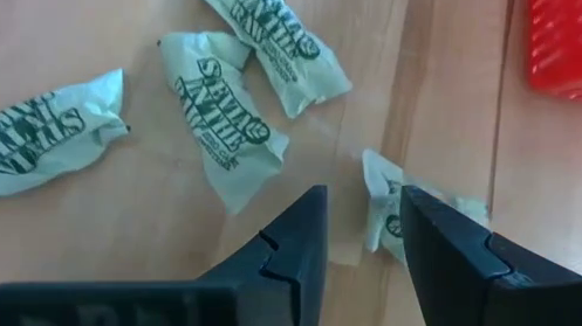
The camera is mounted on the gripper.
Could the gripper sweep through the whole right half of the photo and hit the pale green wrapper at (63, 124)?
no

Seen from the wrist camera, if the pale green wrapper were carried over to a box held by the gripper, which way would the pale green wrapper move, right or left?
right

